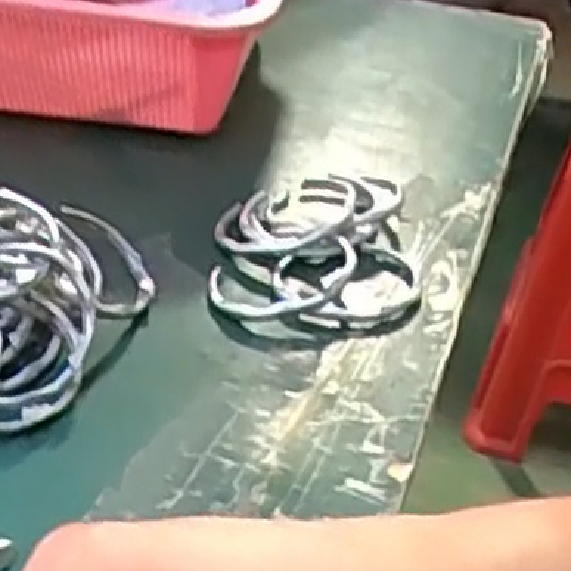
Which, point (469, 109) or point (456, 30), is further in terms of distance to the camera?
point (456, 30)

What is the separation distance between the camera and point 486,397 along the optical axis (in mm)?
1450

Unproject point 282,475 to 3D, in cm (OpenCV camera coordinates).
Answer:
(-0.1, 6.8, 39.2)

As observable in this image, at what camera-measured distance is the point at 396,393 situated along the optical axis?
43.6 centimetres

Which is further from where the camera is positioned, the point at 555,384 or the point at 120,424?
the point at 555,384

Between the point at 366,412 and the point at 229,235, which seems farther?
the point at 229,235

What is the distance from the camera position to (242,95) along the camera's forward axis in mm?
615

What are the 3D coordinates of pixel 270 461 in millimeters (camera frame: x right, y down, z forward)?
(-5, 64, 398)

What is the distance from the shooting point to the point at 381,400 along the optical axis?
432 mm

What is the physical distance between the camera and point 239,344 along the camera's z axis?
0.45 m

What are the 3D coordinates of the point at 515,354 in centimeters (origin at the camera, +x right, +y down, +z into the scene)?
(29.5, 8.9, 142.2)

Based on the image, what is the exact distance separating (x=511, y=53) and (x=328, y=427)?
1.233ft

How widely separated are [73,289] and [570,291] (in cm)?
104.6

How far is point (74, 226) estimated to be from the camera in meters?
0.47

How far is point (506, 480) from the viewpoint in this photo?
4.825 ft

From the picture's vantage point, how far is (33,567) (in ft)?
0.59

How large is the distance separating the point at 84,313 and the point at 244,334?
72 millimetres

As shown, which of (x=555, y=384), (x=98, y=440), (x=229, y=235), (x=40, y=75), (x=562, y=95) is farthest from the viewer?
(x=562, y=95)

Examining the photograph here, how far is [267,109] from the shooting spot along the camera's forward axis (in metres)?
0.63

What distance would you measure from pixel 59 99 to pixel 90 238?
12.8cm

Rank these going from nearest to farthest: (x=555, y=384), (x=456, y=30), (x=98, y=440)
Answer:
(x=98, y=440) → (x=456, y=30) → (x=555, y=384)

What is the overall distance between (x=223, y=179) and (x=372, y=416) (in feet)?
0.76

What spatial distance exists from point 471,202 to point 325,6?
22.6cm
